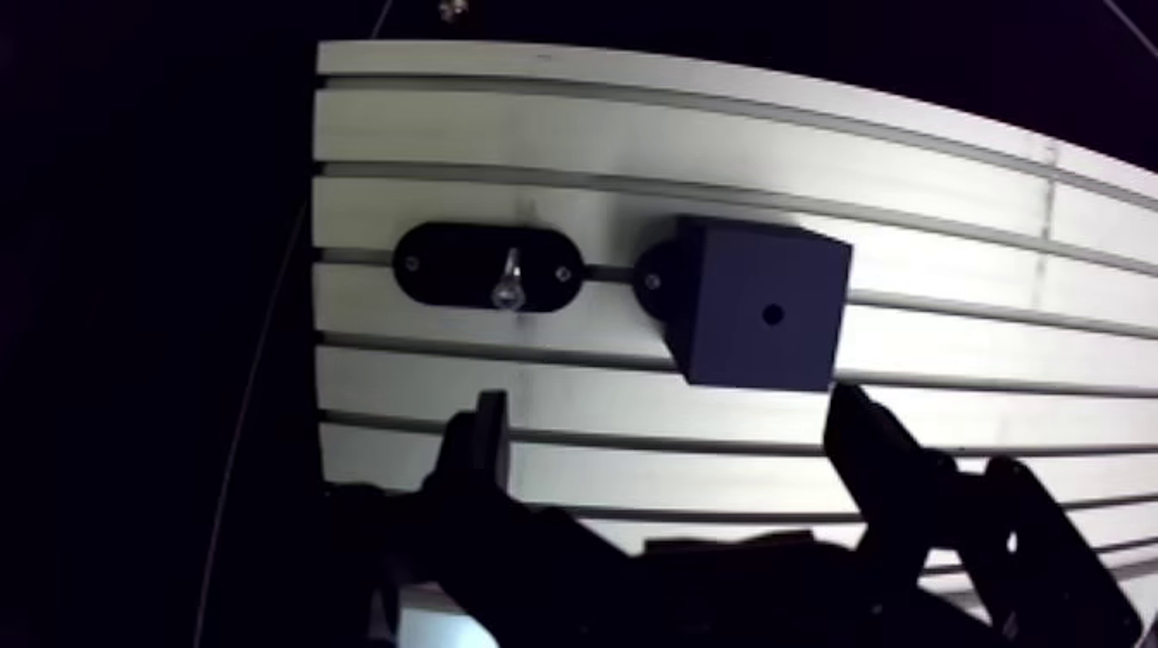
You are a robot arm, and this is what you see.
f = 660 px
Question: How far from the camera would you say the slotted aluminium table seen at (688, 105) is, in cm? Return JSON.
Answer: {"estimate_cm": 34.9}

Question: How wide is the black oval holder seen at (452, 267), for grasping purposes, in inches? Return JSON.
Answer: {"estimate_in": 1.8}

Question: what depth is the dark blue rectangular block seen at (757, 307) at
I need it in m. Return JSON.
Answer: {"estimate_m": 0.298}

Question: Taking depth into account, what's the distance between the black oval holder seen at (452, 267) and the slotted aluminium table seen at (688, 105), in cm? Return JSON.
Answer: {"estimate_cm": 15.8}

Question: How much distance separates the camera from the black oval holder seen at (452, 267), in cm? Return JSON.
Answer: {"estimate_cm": 35.0}

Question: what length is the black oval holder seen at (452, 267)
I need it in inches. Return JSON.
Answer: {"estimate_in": 4.2}

